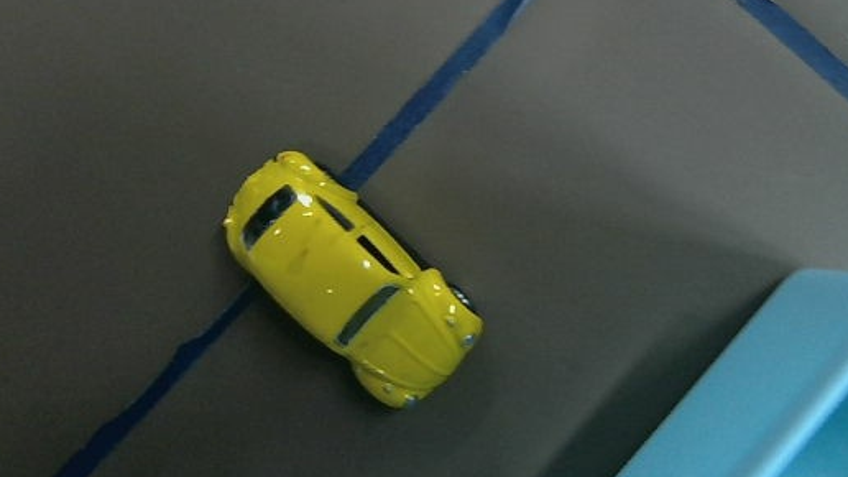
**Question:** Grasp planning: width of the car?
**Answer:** Approximately 4.4 centimetres.

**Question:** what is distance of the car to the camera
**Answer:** Approximately 26.1 centimetres.

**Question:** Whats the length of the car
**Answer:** Approximately 10.4 centimetres.

